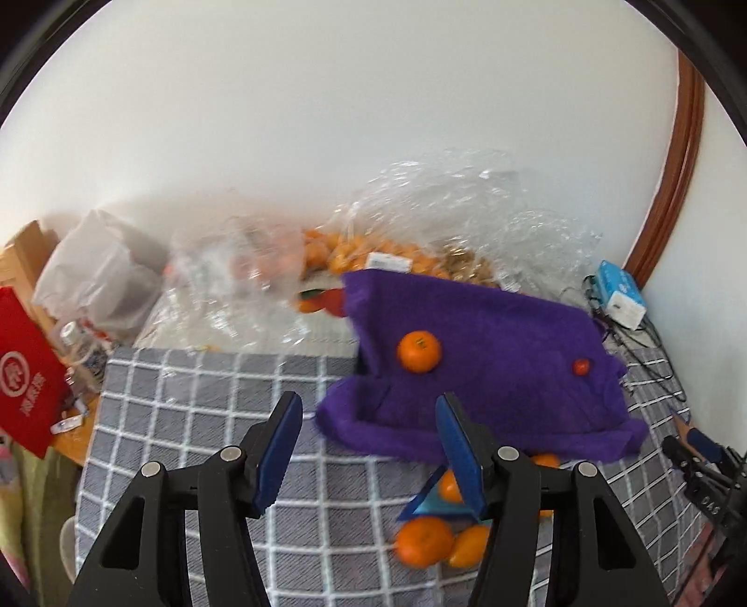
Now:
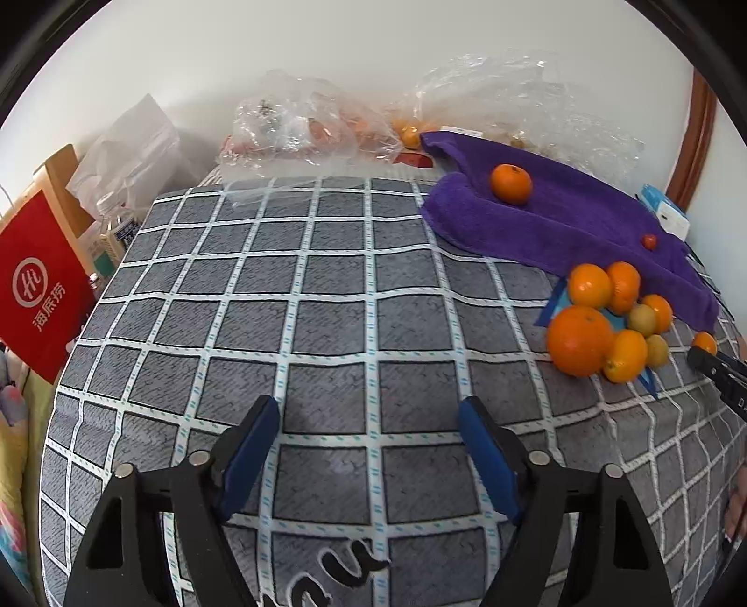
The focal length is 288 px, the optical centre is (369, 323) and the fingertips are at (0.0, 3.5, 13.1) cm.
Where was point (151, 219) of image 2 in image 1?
[110, 380]
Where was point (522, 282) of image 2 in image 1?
[396, 479]
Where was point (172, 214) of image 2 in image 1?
[125, 382]
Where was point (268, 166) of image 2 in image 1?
[197, 333]
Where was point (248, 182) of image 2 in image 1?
[181, 356]
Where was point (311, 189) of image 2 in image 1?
[231, 374]
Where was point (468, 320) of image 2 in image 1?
[337, 522]
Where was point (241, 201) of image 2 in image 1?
[176, 381]
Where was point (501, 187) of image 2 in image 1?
[408, 360]
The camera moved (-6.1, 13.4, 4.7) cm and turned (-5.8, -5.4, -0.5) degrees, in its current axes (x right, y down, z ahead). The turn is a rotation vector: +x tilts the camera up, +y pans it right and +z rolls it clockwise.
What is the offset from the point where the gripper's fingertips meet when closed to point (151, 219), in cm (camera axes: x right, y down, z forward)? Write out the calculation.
Same point in image 1: (110, 380)
Lens distortion: too large to triangulate
Estimated depth: about 19.7 cm
Right of the camera: about -20.2 cm
Down from the camera: about -9.7 cm
From the fingertips = (right, down, depth) - fingertips = (-20.2, -9.7, 19.7) - (0.0, 3.5, 13.1) = (-20.2, -13.2, 6.6) cm
Between the fingers? no
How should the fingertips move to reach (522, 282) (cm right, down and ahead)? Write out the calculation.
Same point in image 1: (396, 479)
Lens distortion: too large to triangulate
Estimated depth: about 17.1 cm
Right of the camera: about 10.2 cm
Down from the camera: about -2.8 cm
From the fingertips = (right, down, depth) - fingertips = (10.2, -2.8, 17.1) - (0.0, 3.5, 13.1) = (10.2, -6.3, 4.0) cm
Between the fingers? no
